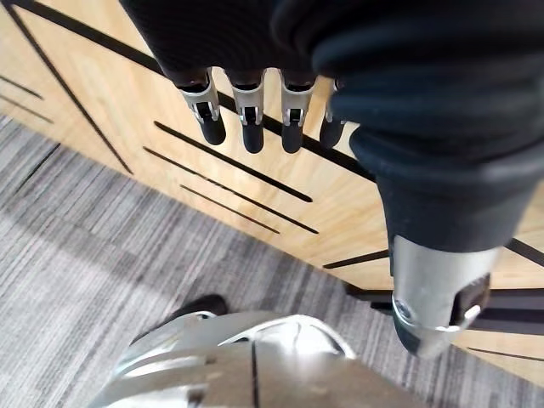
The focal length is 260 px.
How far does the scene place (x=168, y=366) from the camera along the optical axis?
0.629 feet

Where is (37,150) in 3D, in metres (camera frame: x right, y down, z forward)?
(-0.649, -0.164, 0.689)

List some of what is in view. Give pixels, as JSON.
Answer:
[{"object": "stand", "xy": [280, 217]}]

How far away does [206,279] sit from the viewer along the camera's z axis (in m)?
0.647

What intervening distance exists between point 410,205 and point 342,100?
0.107 ft

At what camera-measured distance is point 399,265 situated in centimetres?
9.3

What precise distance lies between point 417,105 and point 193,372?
7.94 inches

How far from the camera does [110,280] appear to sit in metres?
0.611

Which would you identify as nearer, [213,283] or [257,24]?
[257,24]

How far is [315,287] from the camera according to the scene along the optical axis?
68.5 cm

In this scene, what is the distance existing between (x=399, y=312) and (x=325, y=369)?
0.100 m

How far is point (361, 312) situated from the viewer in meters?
0.683

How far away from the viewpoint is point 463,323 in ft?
0.326

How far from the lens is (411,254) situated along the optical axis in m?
0.083

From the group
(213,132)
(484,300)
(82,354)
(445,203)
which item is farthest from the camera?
(82,354)

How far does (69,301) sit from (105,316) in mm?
90

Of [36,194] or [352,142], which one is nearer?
[352,142]

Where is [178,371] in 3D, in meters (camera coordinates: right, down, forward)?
(-0.070, 0.112, 0.181)
